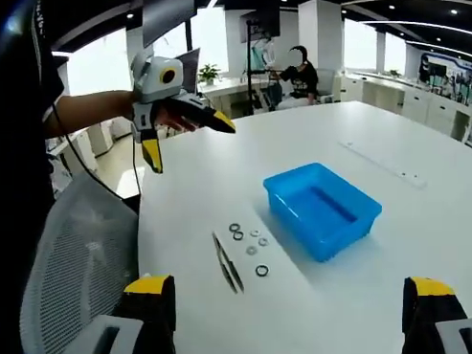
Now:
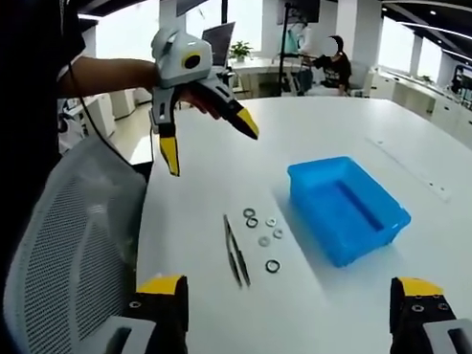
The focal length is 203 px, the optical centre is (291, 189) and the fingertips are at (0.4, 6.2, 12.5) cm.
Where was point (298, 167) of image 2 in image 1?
[273, 179]
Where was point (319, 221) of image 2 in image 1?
[297, 224]
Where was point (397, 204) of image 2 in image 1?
[368, 197]
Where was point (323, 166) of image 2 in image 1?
[296, 175]
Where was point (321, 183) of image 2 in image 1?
[296, 190]
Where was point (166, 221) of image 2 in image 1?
[159, 245]
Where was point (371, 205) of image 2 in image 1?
[345, 202]
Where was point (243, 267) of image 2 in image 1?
[236, 275]
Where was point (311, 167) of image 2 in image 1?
[285, 178]
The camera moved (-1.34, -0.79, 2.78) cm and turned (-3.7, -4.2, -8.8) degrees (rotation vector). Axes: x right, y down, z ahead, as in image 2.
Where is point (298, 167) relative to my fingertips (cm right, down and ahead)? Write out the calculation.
In image 1: (273, 179)
Lens distortion: small
With the camera's turn undone = (273, 179) rotated by (3.7, 4.2, 8.8) degrees = (291, 164)
Disparity in x = 291 - 298 = -7 px, too small to triangulate
Estimated depth ~ 31.9 cm
Right of the camera = (x - centre x) * depth / focal length = (298 - 291) * 31.9 / 203 = 1.1 cm
Down from the camera = (y - centre y) * depth / focal length = (167 - 189) * 31.9 / 203 = -3.5 cm
Offset = (right, down, depth) - fingertips = (1.1, -3.5, 31.9) - (0.4, 6.2, 12.5) = (0.7, -9.7, 19.4) cm
Between the fingers? no
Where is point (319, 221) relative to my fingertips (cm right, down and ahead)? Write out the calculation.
In image 1: (297, 224)
Lens distortion: small
With the camera's turn undone = (297, 224) rotated by (3.7, 4.2, 8.8) degrees = (307, 212)
Disparity in x = 307 - 319 = -12 px
Pixels from centre = 307 - 291 = 16 px
Depth = (focal length * move right - pixels from centre * move ahead) / disparity = (203 * (-1.34) - 16 * 2.78) / (-12) = (-272.02 - 44.48) / (-12) = -316.5 / (-12) = 26.4 cm
Right of the camera = (x - centre x) * depth / focal length = (319 - 291) * 26.4 / 203 = 3.6 cm
Down from the camera = (y - centre y) * depth / focal length = (221 - 189) * 26.4 / 203 = 4.2 cm
Offset = (right, down, depth) - fingertips = (3.6, 4.2, 26.4) - (0.4, 6.2, 12.5) = (3.2, -2.0, 13.9) cm
Between the fingers? no
